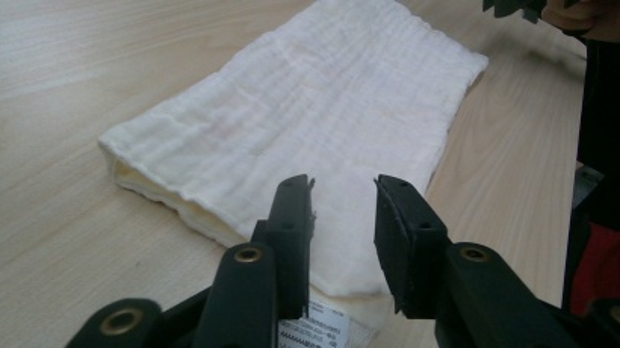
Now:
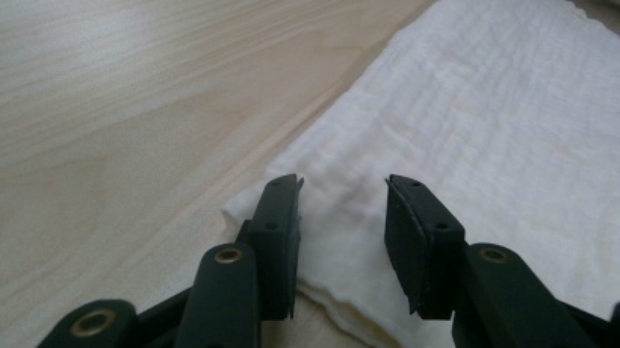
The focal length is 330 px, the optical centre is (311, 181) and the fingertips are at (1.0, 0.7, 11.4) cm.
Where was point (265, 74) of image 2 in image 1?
[153, 66]
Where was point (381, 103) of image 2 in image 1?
[236, 74]
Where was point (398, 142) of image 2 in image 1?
[249, 101]
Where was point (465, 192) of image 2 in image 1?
[302, 139]
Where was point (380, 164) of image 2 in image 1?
[234, 114]
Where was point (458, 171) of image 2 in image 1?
[301, 126]
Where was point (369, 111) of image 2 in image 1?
[227, 79]
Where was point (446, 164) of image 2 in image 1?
[290, 119]
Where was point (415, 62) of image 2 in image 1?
[270, 52]
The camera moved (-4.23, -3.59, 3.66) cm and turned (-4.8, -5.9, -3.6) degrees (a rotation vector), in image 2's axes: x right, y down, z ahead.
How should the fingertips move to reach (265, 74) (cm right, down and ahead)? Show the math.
In image 1: (153, 66)
Lens distortion: small
Without the rotation = (153, 66) rotated by (4.8, 5.9, 3.6) degrees = (197, 31)
Parallax in x = 197 - 265 = -68 px
Pixels from centre = 197 - 311 = -114 px
Depth = (focal length · move right - pixels from centre · move ahead) / parallax = (330 · (-4.23) - (-114) · 3.66) / (-68) = (-1395.9 - (-417.24)) / (-68) = -978.66 / (-68) = 14.4 cm
Right of the camera = (x - centre x) · depth / focal length = (265 - 311) · 14.4 / 330 = -2.0 cm
Down from the camera = (y - centre y) · depth / focal length = (74 - 181) · 14.4 / 330 = -4.7 cm
From the fingertips = (right, down, depth) - fingertips = (-2.0, -4.7, 14.4) - (1.0, 0.7, 11.4) = (-3.0, -5.4, 3.0) cm
Is that point where the fingertips would close? no
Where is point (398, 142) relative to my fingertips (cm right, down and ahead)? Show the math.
In image 1: (249, 101)
Lens distortion: small
Without the rotation = (249, 101) rotated by (4.8, 5.9, 3.6) degrees = (289, 70)
Parallax in x = 289 - 398 = -109 px
Pixels from centre = 289 - 311 = -22 px
Depth = (focal length · move right - pixels from centre · move ahead) / parallax = (330 · (-4.23) - (-22) · 3.66) / (-109) = (-1395.9 - (-80.52)) / (-109) = -1315.38 / (-109) = 12.1 cm
Right of the camera = (x - centre x) · depth / focal length = (398 - 311) · 12.1 / 330 = 3.2 cm
Down from the camera = (y - centre y) · depth / focal length = (142 - 181) · 12.1 / 330 = -1.4 cm
From the fingertips = (right, down, depth) - fingertips = (3.2, -1.4, 12.1) - (1.0, 0.7, 11.4) = (2.2, -2.1, 0.7) cm
Is that point where the fingertips would close? no
